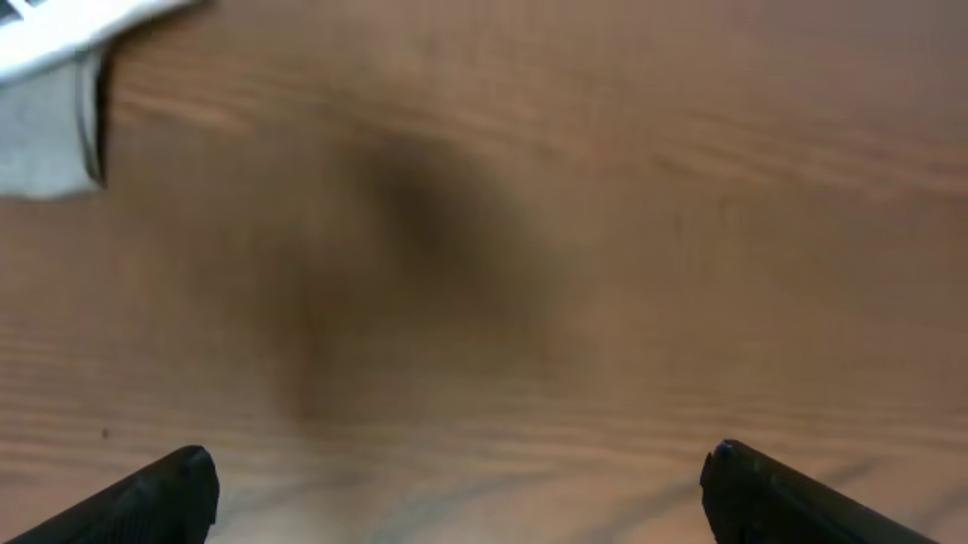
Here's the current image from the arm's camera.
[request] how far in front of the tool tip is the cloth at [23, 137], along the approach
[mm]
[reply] Around 178 millimeters forward.
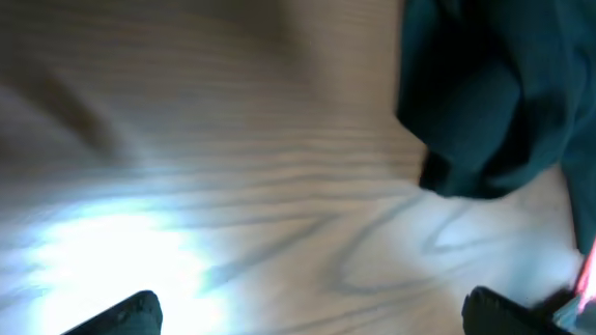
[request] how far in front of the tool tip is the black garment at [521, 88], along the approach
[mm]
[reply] Around 106 millimeters forward.
